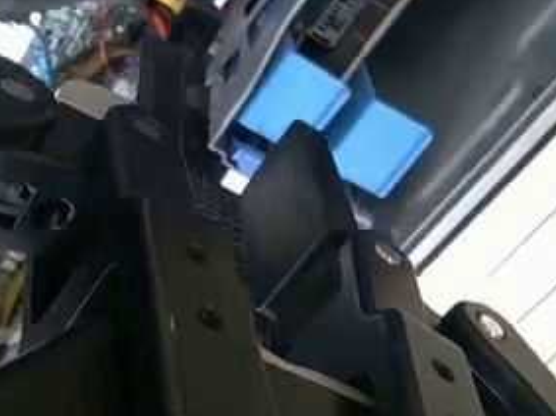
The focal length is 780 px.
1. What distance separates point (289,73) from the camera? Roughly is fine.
Depth: 0.21m.
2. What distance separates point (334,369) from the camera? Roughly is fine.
Depth: 0.11m.
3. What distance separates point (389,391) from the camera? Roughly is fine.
Depth: 0.10m.
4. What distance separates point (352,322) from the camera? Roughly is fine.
Depth: 0.11m.
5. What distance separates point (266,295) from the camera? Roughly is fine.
Depth: 0.13m.
